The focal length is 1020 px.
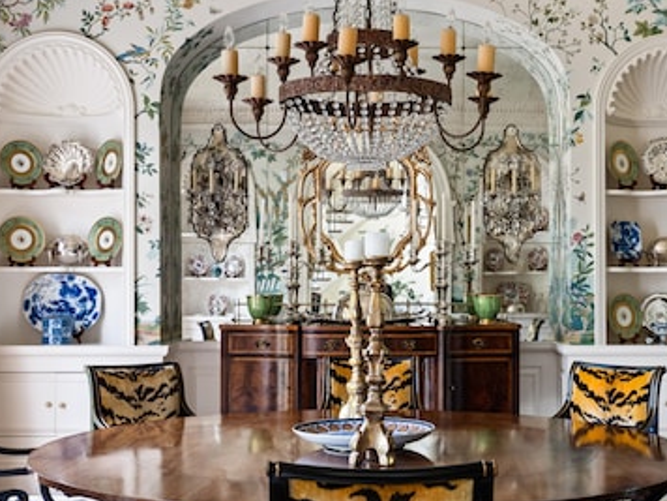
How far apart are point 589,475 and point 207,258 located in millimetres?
3731

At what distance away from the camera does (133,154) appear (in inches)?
219

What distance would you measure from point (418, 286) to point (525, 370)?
800 millimetres

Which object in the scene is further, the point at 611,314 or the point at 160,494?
the point at 611,314

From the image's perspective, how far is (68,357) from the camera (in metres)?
5.49

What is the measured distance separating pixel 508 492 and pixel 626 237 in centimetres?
348

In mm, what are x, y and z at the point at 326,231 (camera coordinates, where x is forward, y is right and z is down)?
(6067, -38, -111)

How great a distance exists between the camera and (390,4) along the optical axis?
549cm

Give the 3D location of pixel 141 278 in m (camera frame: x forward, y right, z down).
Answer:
(5.55, -1.04, 0.15)

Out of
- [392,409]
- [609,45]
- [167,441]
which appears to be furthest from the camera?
[609,45]

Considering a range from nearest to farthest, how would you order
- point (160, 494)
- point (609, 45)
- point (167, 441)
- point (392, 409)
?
1. point (160, 494)
2. point (167, 441)
3. point (392, 409)
4. point (609, 45)

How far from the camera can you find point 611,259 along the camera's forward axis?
5646mm

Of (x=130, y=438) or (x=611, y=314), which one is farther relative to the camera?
(x=611, y=314)

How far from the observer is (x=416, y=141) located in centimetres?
372

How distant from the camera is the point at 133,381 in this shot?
13.5 feet

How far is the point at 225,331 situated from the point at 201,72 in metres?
1.59

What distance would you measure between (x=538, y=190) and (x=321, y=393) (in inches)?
69.4

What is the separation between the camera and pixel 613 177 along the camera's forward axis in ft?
18.6

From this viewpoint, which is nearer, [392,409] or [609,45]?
[392,409]

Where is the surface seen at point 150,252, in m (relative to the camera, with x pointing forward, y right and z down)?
(5.55, -0.99, 0.01)

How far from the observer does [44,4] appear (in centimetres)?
558

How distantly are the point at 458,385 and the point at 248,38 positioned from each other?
7.76 ft

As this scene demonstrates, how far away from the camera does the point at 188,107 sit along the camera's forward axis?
20.1ft
